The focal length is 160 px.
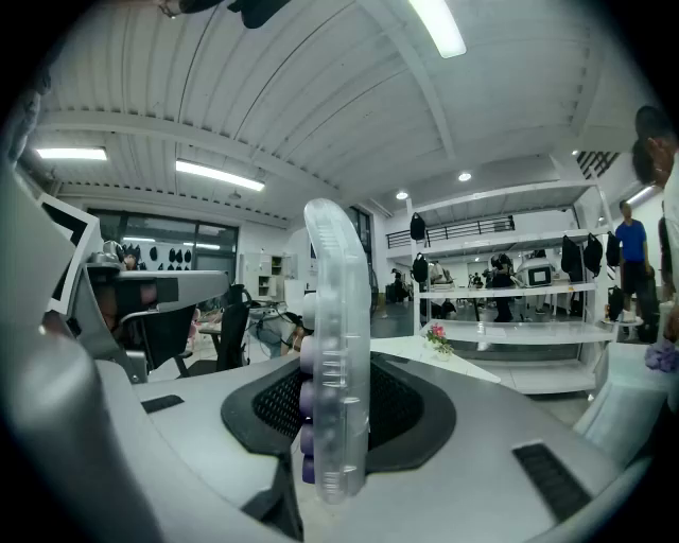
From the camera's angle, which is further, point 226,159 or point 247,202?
point 247,202

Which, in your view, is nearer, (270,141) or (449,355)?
(449,355)

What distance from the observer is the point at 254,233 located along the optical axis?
342.5cm

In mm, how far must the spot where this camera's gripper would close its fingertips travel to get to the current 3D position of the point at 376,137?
2282

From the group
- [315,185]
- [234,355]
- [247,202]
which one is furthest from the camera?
[247,202]

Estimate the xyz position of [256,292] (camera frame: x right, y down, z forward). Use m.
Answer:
(-1.694, 0.367, 2.999)

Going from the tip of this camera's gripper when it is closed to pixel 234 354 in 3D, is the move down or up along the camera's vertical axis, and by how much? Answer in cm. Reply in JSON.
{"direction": "down", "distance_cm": 51.2}

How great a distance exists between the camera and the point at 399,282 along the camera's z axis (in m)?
6.577

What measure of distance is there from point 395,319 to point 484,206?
3079 millimetres

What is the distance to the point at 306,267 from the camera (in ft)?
14.415

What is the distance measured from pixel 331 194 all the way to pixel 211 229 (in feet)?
8.913

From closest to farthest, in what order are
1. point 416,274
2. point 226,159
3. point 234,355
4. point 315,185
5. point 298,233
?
1. point 234,355
2. point 416,274
3. point 226,159
4. point 315,185
5. point 298,233

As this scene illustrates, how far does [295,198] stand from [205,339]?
3207 millimetres

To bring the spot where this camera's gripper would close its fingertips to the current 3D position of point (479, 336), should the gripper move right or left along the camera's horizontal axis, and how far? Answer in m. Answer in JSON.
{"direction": "right", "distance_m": 1.189}

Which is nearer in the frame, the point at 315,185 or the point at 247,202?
the point at 315,185

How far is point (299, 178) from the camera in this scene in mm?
2122

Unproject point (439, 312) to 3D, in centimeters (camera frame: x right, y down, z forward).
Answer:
(149.8, 57.8, 215.4)

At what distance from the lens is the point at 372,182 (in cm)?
236.4

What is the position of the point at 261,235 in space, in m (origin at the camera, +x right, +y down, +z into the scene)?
(-1.887, -0.913, 3.556)

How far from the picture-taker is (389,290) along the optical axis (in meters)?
6.934

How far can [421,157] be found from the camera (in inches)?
70.94

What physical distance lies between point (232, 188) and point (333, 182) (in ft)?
5.964

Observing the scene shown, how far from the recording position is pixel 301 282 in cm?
376.0

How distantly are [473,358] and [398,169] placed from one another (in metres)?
2.753

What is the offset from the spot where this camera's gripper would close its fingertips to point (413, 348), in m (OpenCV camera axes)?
(0.420, 0.369, 0.708)

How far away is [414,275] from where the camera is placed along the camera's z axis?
139.4cm

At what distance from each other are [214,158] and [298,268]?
3.071 meters
